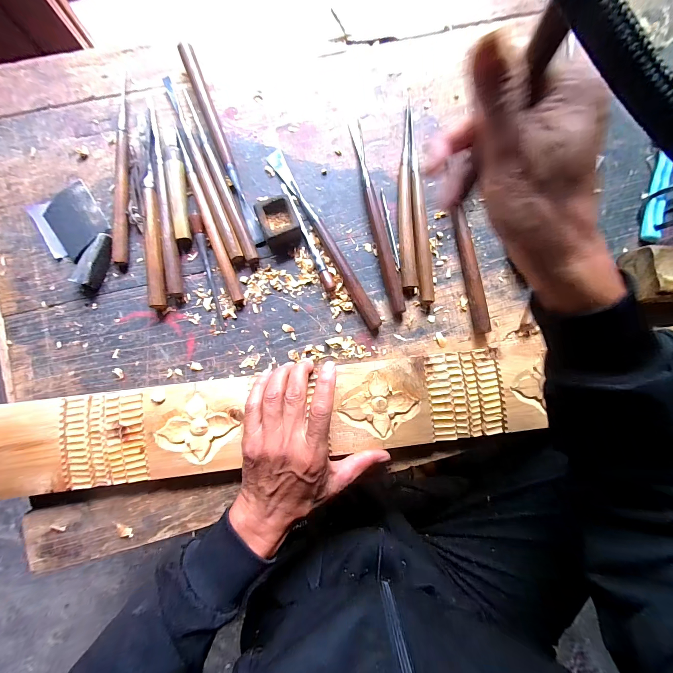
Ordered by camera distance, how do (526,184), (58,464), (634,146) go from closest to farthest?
1. (526,184)
2. (58,464)
3. (634,146)

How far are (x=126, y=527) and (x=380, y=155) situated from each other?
553 millimetres

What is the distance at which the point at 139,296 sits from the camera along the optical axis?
37.2 cm

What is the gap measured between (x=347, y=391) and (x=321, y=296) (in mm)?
123

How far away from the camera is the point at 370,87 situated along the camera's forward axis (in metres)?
0.401

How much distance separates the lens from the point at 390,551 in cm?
37.5

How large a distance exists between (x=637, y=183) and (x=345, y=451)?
536 mm

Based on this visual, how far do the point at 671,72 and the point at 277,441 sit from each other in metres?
0.723

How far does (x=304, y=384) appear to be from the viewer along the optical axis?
0.314m

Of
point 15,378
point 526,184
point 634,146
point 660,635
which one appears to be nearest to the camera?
point 526,184

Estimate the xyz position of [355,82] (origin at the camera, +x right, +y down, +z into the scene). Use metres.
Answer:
(0.026, -0.341, 0.400)

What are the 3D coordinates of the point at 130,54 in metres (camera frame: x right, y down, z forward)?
(-0.271, -0.372, 0.392)

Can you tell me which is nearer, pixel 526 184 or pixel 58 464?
pixel 526 184

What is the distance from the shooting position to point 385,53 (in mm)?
406

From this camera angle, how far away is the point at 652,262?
352 mm

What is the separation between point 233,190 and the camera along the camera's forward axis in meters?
0.376

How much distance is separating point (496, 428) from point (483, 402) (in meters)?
0.037

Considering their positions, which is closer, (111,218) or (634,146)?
(111,218)

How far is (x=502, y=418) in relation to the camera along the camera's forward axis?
346mm

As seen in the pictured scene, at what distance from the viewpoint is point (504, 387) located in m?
0.345

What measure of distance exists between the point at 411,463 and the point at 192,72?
1.831ft

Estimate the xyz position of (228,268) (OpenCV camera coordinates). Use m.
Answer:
(-0.132, -0.082, 0.363)

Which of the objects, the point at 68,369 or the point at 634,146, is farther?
the point at 634,146
